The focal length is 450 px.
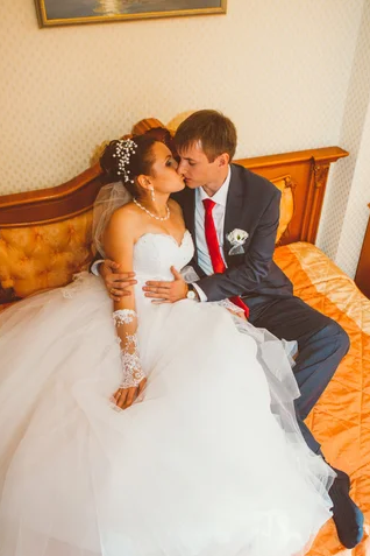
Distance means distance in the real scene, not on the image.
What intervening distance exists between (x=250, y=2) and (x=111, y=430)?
7.49 feet

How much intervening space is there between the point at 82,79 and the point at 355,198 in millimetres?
2004

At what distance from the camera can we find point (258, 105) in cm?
278

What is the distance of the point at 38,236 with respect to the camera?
243 centimetres

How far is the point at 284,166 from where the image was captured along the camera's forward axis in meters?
2.97

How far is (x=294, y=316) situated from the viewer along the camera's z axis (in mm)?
2366

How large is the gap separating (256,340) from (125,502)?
922mm

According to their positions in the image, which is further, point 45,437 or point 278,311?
point 278,311

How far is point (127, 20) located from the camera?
221cm

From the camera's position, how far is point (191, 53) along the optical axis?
8.09 ft

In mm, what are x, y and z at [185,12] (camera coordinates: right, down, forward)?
(2, -1354, 2295)

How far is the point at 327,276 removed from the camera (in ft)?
9.65

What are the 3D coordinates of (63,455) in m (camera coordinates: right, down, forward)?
(-0.39, 0.57, 1.45)

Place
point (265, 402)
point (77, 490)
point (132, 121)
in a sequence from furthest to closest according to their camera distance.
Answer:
point (132, 121) → point (265, 402) → point (77, 490)

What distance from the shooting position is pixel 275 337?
6.92 ft

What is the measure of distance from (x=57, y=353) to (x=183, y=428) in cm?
62

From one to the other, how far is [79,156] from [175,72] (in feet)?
2.31

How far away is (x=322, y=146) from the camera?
3.12m

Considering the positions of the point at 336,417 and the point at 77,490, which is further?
the point at 336,417

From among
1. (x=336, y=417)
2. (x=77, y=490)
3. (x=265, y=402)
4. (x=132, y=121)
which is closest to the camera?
(x=77, y=490)

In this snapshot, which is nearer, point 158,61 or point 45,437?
point 45,437

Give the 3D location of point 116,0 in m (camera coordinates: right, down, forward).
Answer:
(-0.33, -1.33, 2.15)

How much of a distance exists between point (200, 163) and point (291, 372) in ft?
3.30
